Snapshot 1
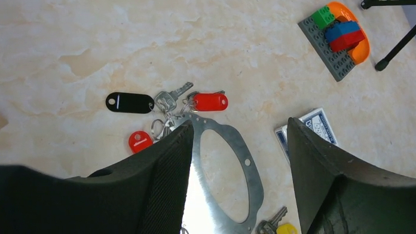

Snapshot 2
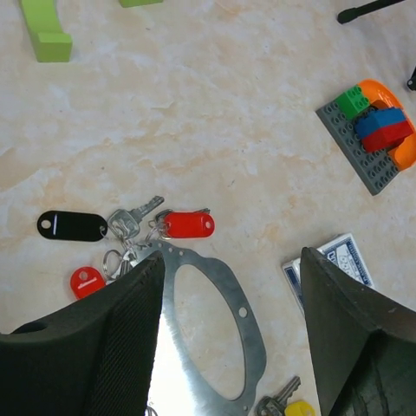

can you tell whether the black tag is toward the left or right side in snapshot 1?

left

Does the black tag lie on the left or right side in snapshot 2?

left

